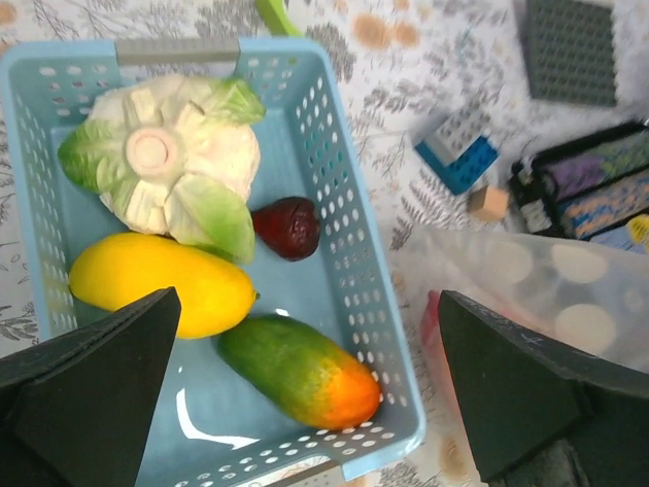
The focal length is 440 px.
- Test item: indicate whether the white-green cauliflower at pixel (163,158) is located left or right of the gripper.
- Left, no doubt.
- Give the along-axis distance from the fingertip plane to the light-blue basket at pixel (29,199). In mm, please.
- Something like 93 millimeters.
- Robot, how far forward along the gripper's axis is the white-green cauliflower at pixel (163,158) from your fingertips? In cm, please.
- That'd be 12.8 centimeters.
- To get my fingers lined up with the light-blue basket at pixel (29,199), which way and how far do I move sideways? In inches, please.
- That's 6.1 inches left.
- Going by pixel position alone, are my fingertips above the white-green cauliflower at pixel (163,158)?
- No.
